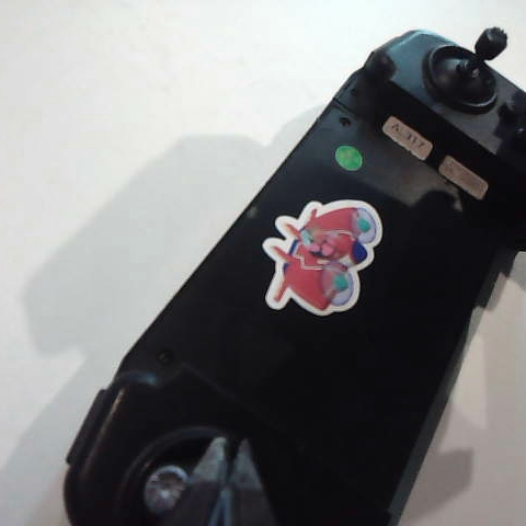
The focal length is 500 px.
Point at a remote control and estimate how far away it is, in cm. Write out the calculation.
Location: (346, 330)
Endpoints: (242, 214), (452, 383)
Span in the image = sqrt((452 - 242)**2 + (383 - 214)**2) = 270 px
Actual span ~ 8.7 cm
Depth = focal length * actual span / span in the image = 500 * 8.7 / 270 = 16.1 cm
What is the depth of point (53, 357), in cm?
14.8
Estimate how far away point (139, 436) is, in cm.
11.7
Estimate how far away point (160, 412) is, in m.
0.120
